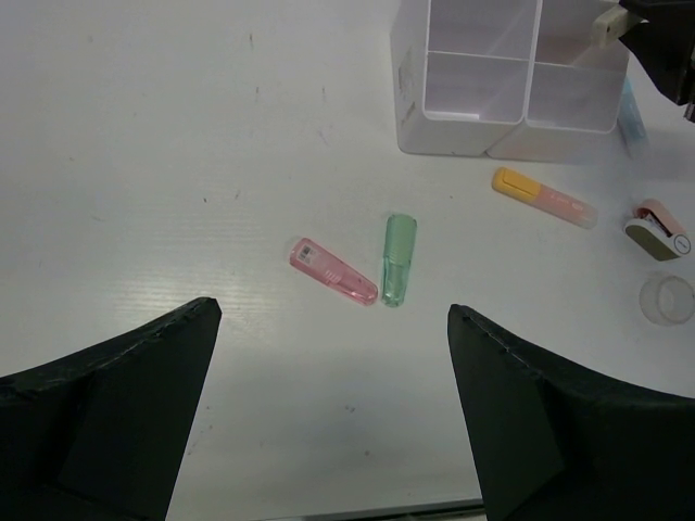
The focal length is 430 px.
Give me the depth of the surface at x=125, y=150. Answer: around 0.37 m
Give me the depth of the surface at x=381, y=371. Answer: around 0.38 m
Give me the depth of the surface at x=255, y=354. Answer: around 0.36 m
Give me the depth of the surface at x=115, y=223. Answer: around 0.36 m
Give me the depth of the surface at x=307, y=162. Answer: around 0.40 m
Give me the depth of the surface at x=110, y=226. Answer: around 0.36 m
